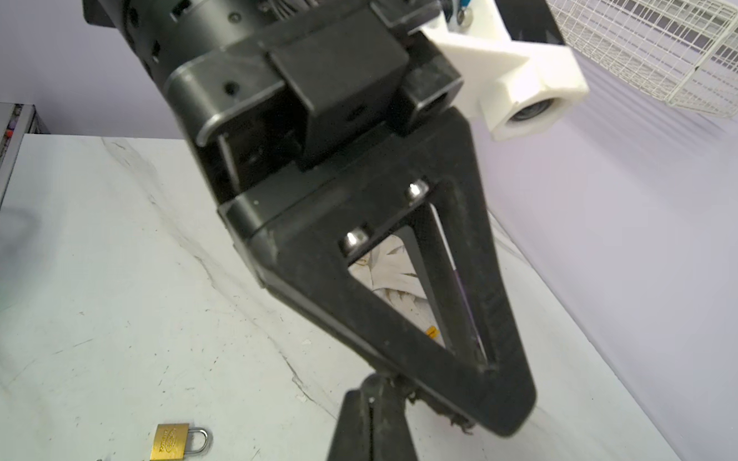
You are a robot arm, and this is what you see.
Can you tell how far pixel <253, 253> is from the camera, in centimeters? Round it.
Maybe 8 centimeters.
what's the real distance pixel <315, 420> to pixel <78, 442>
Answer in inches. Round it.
About 7 inches.
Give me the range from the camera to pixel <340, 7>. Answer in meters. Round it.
Looks like 0.08 meters.
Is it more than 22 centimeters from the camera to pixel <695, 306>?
Yes.
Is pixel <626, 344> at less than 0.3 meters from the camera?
No.
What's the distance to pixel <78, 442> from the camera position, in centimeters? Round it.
31 centimeters from the camera.
